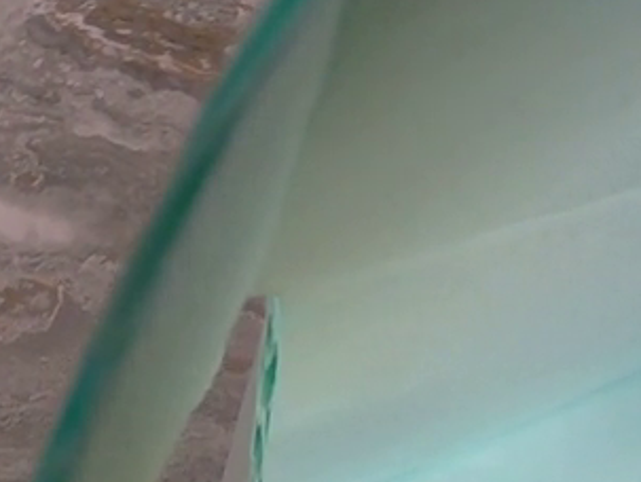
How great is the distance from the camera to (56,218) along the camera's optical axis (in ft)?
0.733

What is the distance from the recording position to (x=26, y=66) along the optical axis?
0.248 m

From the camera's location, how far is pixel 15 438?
19.1 centimetres

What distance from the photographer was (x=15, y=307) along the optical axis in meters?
0.207

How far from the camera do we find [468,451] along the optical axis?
0.668 ft

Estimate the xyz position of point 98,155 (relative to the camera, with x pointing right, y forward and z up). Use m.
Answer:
(-0.065, 0.237, 0.025)

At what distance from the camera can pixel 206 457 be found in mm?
199

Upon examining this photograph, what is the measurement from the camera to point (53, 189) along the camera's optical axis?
0.228 metres

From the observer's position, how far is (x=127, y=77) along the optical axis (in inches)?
10.00

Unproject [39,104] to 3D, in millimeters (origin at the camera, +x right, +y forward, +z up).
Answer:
(-84, 242, 41)

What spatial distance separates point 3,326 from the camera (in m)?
0.204
